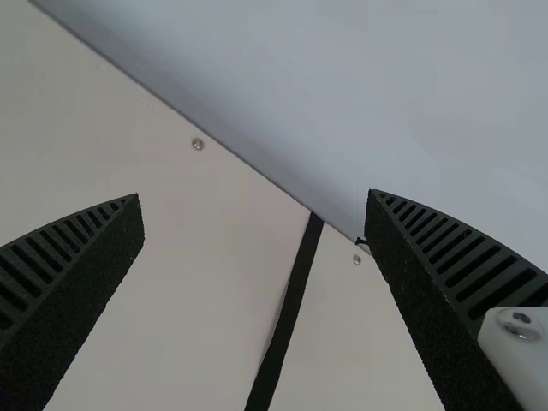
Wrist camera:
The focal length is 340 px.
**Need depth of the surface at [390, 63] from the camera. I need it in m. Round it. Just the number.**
0.32

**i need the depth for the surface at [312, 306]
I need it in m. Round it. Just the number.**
0.40

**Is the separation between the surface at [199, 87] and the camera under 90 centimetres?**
yes

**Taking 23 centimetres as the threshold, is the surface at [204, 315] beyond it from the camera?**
yes

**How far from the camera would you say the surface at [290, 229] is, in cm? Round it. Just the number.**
42

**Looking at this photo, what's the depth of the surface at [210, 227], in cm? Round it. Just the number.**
36

